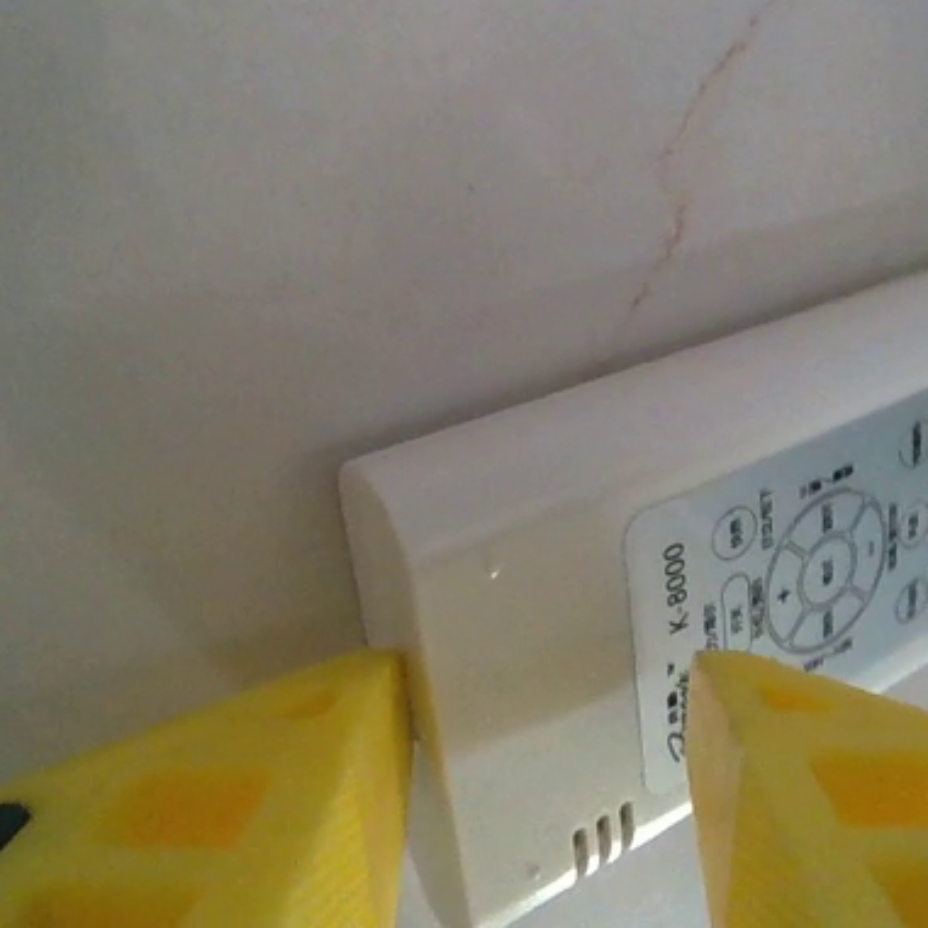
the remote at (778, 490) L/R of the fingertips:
right
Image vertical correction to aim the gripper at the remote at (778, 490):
up
